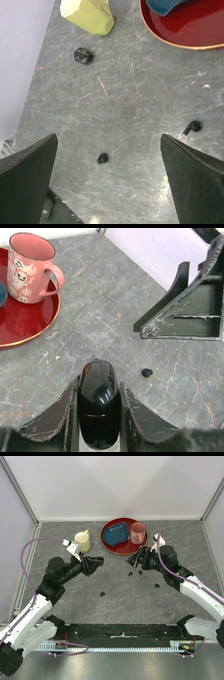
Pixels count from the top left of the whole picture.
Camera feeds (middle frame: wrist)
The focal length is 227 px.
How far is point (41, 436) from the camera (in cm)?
6.7
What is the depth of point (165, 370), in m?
0.557
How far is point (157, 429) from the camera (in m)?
0.077
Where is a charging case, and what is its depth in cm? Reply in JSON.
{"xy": [98, 413], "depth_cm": 11.8}
